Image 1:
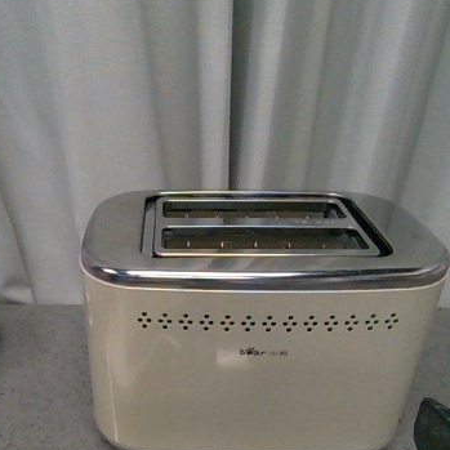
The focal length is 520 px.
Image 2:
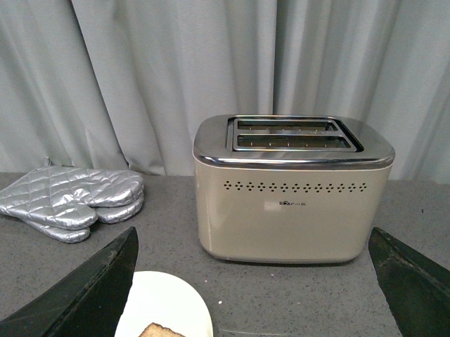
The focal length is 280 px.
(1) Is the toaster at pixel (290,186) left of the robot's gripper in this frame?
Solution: No.
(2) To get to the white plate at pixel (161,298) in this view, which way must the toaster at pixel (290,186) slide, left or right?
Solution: left
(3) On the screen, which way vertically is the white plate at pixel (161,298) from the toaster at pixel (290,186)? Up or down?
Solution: down
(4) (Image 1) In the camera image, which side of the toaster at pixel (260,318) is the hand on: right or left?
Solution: left
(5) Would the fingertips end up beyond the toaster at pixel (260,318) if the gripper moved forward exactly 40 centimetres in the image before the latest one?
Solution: Yes.
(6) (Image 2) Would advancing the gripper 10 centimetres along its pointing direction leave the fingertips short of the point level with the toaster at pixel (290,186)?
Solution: Yes.
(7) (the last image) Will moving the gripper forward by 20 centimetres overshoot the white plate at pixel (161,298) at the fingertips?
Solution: Yes.
